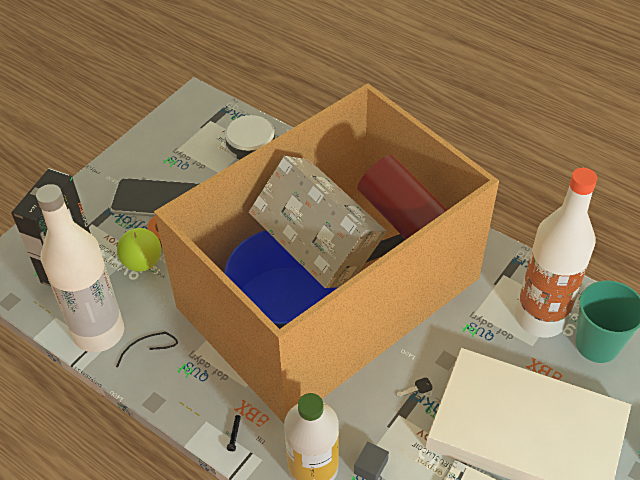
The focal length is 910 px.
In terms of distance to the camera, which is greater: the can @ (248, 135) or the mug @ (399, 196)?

the can

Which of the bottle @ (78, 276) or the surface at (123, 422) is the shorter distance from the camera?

the bottle @ (78, 276)

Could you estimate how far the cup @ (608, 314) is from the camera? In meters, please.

roughly 1.31 m

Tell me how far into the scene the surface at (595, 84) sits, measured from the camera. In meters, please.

roughly 2.86 m

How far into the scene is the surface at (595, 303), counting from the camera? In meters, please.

roughly 1.30 m

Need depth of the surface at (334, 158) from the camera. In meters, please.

roughly 1.40 m

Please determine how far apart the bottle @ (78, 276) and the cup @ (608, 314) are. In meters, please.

roughly 0.74 m

